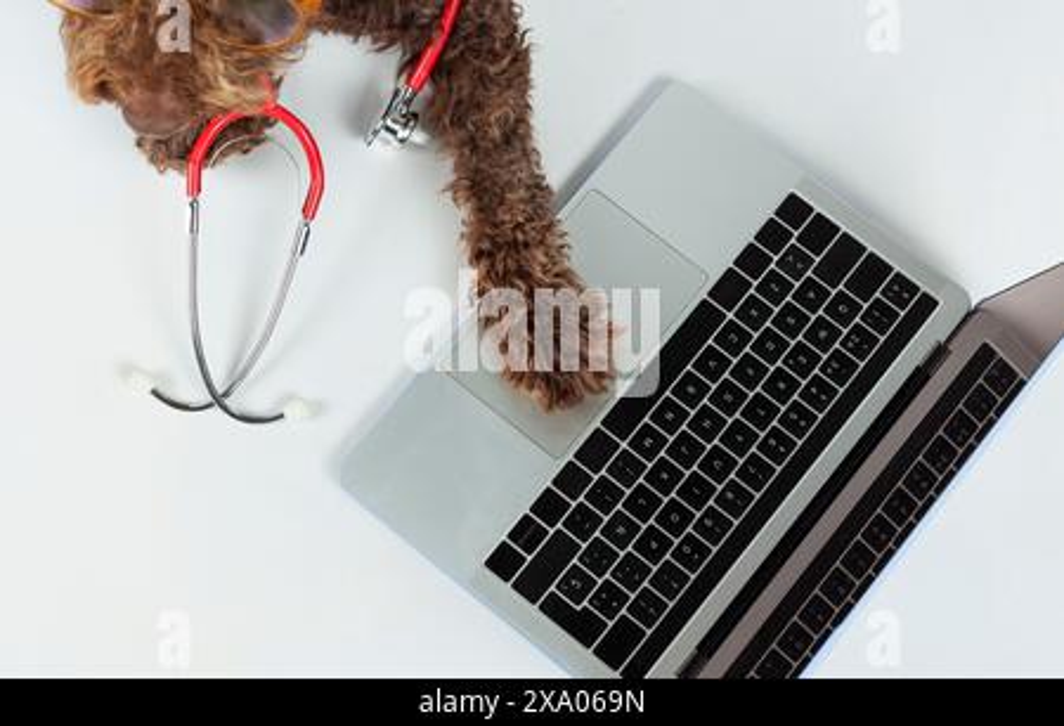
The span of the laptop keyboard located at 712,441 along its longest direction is 27 cm.
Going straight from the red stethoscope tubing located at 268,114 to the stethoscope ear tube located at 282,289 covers 10 cm.
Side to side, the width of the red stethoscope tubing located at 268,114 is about 7 cm.
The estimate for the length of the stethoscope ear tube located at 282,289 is 18 cm.
